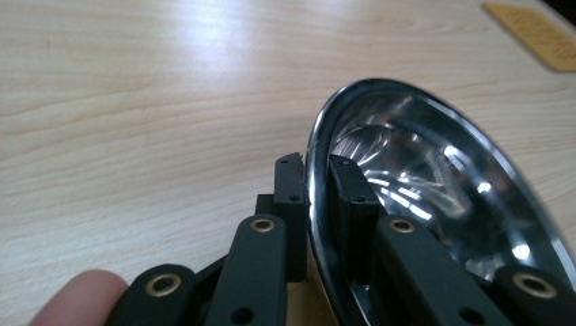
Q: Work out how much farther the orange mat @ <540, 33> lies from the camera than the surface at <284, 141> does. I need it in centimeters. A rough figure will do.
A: 23
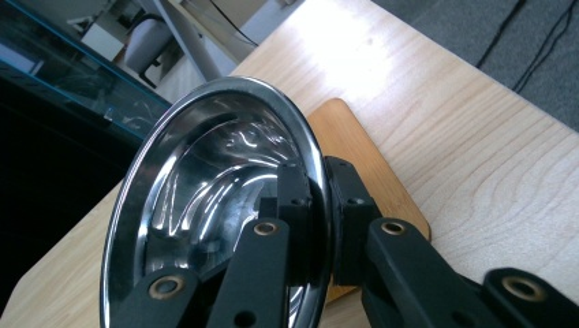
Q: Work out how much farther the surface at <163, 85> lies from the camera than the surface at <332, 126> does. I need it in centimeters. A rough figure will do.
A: 272
